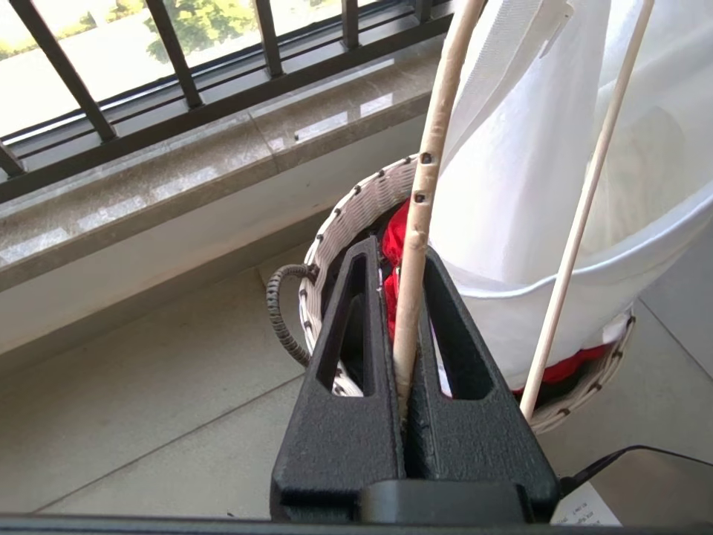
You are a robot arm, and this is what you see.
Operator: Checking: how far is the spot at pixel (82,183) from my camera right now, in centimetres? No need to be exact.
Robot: The distance from the camera to the spot at pixel (82,183) is 70 centimetres.
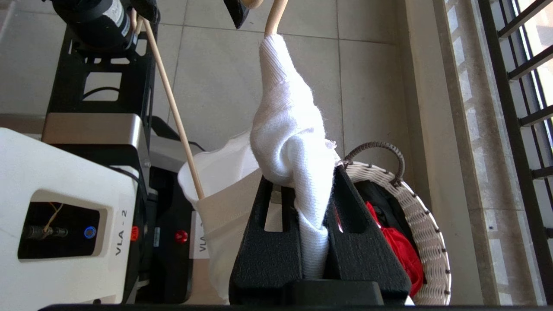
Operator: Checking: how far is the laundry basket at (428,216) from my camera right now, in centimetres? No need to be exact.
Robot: The distance from the camera to the laundry basket at (428,216) is 58 centimetres.
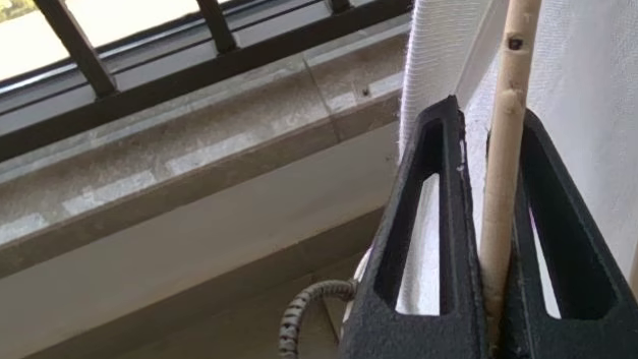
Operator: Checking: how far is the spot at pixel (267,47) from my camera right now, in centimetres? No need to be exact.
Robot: The distance from the camera to the spot at pixel (267,47) is 71 centimetres.
